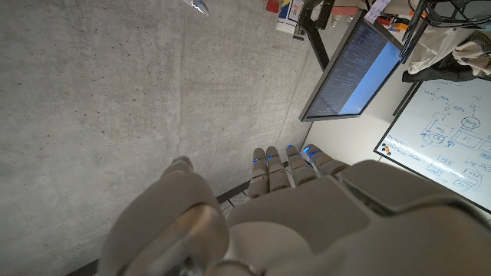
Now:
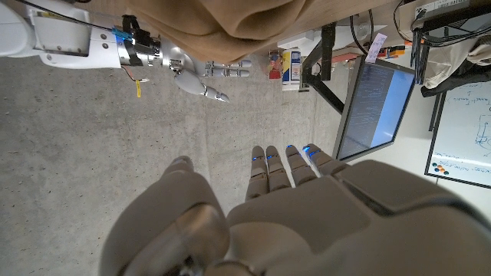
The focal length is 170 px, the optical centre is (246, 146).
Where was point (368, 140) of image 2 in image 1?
[338, 107]
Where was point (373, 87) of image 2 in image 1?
[361, 52]
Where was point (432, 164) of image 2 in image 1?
[382, 144]
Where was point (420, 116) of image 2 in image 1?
[390, 98]
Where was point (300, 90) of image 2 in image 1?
[294, 35]
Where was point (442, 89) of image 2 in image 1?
[419, 77]
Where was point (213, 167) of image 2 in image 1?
[185, 94]
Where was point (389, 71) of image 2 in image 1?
[382, 40]
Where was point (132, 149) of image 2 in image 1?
[87, 45]
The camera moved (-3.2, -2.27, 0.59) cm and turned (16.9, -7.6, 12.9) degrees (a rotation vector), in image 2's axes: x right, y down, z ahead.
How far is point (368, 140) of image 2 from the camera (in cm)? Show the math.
Same point in image 1: (338, 107)
Lens distortion: small
Corrected for the turn = (338, 107) rotated by (-16.9, 7.6, -12.9) degrees = (359, 134)
Parallax in x = 359 - 368 = -9 px, too small to triangulate
Depth ≈ 77.9 cm
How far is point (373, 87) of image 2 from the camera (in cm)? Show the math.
Same point in image 1: (361, 52)
Lens distortion: small, but non-square pixels can throw off triangulation
Depth ≈ 65.4 cm
